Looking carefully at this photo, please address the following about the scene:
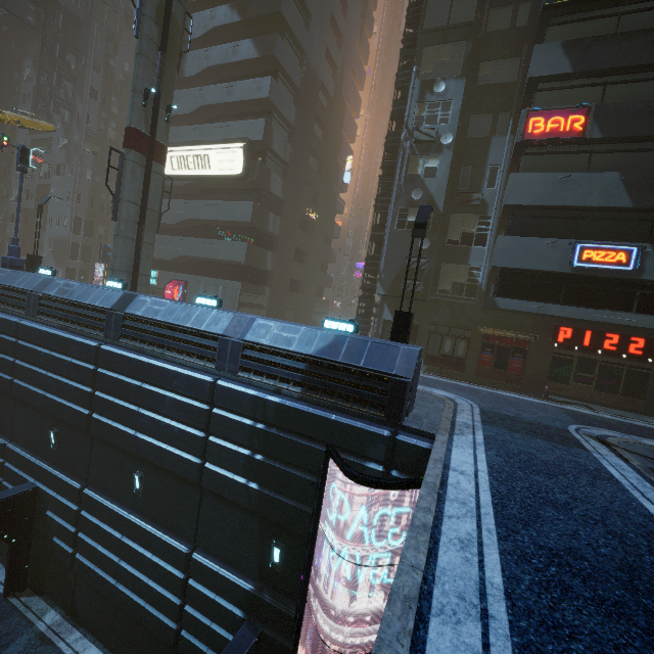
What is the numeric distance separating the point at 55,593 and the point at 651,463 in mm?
22957

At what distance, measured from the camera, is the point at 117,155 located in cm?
4228

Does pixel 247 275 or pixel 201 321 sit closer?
pixel 201 321

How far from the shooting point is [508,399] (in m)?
14.6

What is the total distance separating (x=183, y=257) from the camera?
89.7 feet

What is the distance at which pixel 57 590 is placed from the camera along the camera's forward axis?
14383mm

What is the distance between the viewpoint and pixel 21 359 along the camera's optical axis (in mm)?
15328

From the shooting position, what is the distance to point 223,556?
10789 mm

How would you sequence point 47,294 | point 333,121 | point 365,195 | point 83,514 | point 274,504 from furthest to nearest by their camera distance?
point 365,195 → point 333,121 → point 47,294 → point 83,514 → point 274,504

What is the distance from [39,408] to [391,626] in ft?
58.9

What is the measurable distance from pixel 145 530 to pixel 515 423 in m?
13.5

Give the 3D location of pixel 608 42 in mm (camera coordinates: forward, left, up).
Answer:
(14383, -12383, 12518)

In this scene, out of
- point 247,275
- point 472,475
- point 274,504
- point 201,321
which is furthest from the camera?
point 247,275

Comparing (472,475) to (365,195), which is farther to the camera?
(365,195)

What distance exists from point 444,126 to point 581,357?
14756mm

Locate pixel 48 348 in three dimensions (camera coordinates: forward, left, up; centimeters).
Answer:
(1477, 1258, -99)

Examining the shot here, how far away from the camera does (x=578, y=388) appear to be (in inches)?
688

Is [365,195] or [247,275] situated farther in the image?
[365,195]

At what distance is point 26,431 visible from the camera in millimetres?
15445

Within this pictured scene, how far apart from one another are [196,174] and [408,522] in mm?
27745

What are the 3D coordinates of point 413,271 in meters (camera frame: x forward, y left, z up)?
(19.11, -5.05, 3.25)

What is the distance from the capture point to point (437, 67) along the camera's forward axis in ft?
61.6

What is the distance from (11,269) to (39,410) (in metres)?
9.01
